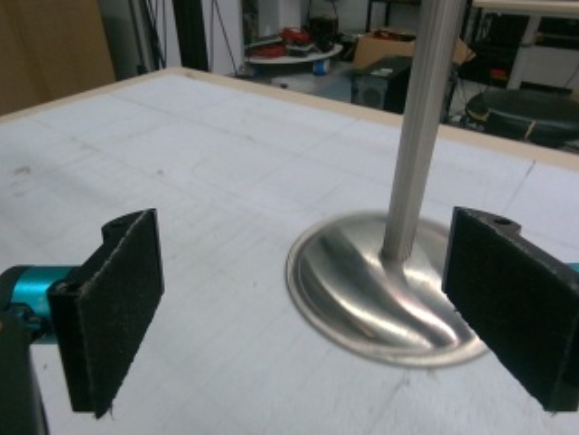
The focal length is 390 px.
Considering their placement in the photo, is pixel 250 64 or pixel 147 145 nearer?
pixel 147 145

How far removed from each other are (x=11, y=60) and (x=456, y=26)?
197.6cm

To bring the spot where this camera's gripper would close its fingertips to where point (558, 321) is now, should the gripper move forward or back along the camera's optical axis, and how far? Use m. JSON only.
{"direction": "back", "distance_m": 0.044}

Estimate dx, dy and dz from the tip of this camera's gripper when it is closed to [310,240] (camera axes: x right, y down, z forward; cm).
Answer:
(1.4, 1.1, 19.0)

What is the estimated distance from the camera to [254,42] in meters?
2.946

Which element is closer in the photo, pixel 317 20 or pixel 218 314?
pixel 218 314

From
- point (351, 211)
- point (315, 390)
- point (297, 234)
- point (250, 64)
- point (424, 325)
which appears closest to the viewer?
point (315, 390)

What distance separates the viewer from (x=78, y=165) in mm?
414

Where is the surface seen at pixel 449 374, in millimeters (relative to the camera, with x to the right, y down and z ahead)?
(85, 83, 215)

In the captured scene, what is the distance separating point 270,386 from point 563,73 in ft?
6.699

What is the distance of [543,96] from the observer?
3.784 feet

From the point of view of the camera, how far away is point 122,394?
201 mm

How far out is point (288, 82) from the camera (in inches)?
109.57

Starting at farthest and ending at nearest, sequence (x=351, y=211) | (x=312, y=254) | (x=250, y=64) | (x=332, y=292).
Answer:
(x=250, y=64) > (x=351, y=211) > (x=312, y=254) > (x=332, y=292)

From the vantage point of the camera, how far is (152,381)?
0.208m

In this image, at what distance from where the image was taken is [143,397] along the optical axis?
20.0cm

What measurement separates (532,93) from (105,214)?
49.69 inches

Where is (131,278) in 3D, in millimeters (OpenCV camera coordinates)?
(-33, 13, 80)

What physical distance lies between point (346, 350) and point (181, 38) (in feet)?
5.003

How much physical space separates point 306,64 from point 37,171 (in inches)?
112.51

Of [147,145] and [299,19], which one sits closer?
[147,145]

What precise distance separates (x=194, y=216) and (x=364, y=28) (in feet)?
10.529

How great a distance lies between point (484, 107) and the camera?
1.103m

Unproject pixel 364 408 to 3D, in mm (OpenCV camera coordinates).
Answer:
(37, 95, 199)

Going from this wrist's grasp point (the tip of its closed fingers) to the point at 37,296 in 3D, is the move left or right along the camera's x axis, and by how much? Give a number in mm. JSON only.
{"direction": "left", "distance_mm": 48}

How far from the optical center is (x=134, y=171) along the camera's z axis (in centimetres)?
40.3

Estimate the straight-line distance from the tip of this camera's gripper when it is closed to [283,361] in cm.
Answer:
13.0
